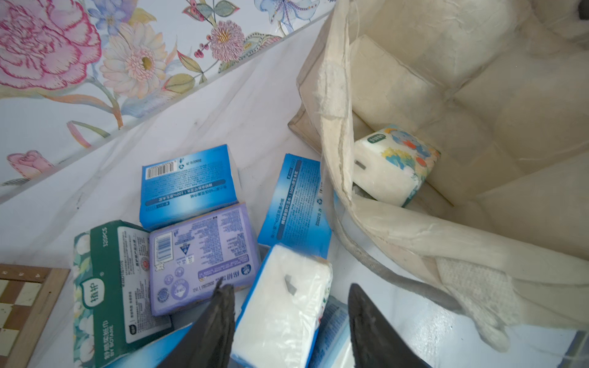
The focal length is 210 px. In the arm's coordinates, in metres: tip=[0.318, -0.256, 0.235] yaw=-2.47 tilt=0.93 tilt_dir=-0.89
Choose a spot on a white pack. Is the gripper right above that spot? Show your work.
White pack: at (284, 312)
Going straight down, the gripper lands at: (294, 292)
Error right in the picture ≈ -0.009 m
Error up in the picture ≈ -0.013 m
Picture right, in the arm's axes = (cos(yaw), sin(yaw)) = (cos(-2.47), sin(-2.47)) = (-0.783, -0.622)
Picture up, in the arm's axes = (-sin(yaw), cos(yaw)) = (0.622, -0.783)
Move = error right * picture right + error up * picture up = -0.009 * (-0.783, -0.622) + (-0.013) * (0.622, -0.783) = (-0.001, 0.016) m
Goal = tip + move = (0.318, -0.256) + (-0.001, 0.016) = (0.317, -0.240) m
Length of the move = sqrt((-0.001)^2 + 0.016^2) = 0.016 m
Lined up (within 0.02 m)? 0.016 < 0.02, so yes
